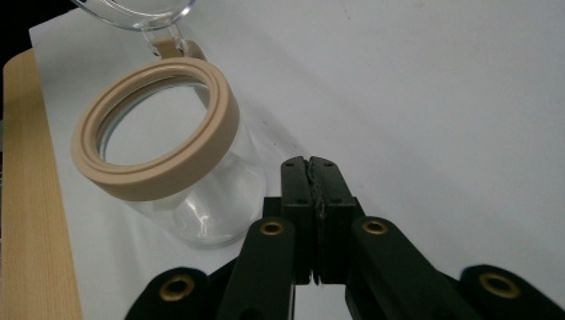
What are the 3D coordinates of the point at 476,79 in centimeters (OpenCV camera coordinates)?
(15.3, -6.3, 22.6)

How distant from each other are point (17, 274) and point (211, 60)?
9.70 inches

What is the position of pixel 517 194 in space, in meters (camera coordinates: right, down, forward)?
(0.143, 0.021, 0.175)

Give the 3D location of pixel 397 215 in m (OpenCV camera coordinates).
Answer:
(0.072, 0.035, 0.181)

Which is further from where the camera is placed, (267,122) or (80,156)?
(267,122)

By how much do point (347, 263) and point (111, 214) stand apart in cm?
20.9

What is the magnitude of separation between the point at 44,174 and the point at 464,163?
0.366 metres

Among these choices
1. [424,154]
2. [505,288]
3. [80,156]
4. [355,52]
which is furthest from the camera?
[355,52]

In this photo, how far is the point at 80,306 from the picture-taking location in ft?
0.617

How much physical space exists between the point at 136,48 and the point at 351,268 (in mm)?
366

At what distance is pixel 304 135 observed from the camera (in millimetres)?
227

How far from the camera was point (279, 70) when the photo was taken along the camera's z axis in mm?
274

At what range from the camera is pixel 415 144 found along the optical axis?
20.5cm

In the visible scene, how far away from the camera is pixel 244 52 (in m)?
0.298

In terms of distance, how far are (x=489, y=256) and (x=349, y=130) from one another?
0.118 m

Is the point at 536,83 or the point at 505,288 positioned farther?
the point at 536,83

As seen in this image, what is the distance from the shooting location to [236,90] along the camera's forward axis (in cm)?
27.0

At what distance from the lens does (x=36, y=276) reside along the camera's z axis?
223 mm

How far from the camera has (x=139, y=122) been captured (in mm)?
272

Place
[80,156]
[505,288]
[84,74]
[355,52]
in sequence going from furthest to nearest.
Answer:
[84,74]
[355,52]
[80,156]
[505,288]

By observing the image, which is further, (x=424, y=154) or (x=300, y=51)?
(x=300, y=51)

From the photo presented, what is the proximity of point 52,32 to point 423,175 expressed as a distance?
498mm

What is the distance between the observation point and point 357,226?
0.228ft
